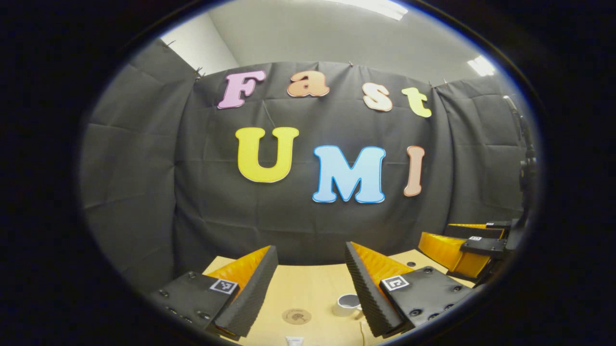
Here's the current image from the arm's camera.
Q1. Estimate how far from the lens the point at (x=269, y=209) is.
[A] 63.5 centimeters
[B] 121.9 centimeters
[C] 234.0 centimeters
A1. A

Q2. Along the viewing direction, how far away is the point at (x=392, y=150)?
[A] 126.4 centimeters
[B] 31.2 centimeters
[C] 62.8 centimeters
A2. C

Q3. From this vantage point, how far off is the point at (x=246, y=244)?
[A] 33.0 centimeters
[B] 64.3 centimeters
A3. B

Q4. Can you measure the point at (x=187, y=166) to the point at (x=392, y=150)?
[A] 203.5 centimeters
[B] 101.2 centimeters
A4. B

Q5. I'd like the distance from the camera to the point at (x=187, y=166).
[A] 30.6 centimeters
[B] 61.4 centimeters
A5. B

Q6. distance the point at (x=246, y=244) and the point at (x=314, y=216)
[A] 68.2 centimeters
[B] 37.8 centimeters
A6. B

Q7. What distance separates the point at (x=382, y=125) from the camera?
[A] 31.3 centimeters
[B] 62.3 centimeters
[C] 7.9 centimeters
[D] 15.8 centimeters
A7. B

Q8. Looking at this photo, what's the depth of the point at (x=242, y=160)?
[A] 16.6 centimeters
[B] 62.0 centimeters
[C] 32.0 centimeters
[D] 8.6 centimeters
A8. B

